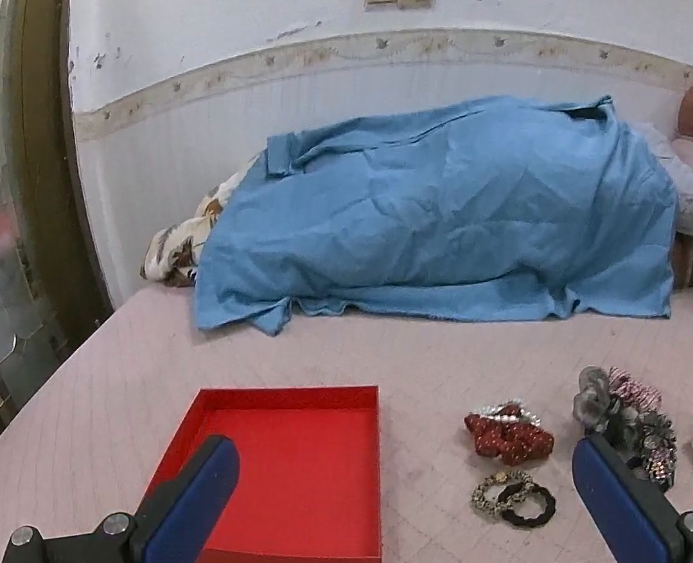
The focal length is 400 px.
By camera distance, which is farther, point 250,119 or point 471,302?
point 250,119

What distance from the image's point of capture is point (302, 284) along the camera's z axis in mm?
745

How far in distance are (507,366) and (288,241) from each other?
458 mm

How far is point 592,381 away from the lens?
0.37 metres

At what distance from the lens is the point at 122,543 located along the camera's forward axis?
0.06 metres

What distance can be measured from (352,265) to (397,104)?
19.58 inches

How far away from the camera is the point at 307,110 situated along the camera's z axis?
97.9 centimetres

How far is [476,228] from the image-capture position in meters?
0.67

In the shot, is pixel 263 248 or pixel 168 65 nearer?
pixel 263 248

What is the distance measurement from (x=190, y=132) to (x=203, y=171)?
127 millimetres

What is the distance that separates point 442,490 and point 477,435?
7.5 cm

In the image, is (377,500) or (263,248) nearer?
(377,500)

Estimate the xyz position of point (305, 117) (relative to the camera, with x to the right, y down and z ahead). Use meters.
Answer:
(-0.120, -0.436, 0.988)

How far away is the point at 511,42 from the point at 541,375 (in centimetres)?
84.7

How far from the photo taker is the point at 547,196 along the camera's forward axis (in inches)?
24.91

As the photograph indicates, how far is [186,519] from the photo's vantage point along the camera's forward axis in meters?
0.07

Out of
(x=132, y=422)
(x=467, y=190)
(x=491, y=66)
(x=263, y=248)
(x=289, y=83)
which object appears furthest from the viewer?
(x=289, y=83)

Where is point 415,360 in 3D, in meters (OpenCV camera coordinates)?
(0.100, 0.115, 0.562)

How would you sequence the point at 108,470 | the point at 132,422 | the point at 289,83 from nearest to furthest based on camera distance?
1. the point at 108,470
2. the point at 132,422
3. the point at 289,83

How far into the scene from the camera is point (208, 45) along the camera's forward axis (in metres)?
0.94

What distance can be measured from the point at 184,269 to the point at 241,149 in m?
0.40

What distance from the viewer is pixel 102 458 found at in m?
0.41

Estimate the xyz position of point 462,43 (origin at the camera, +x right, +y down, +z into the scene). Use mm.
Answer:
(268, -622, 852)
